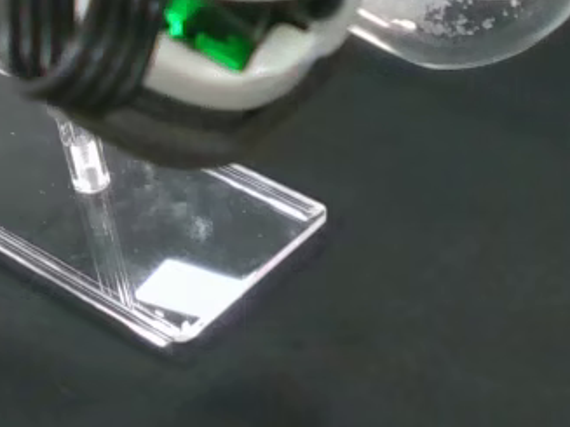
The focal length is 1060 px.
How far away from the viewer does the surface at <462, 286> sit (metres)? approximately 0.425 m
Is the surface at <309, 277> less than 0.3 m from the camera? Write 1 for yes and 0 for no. 0
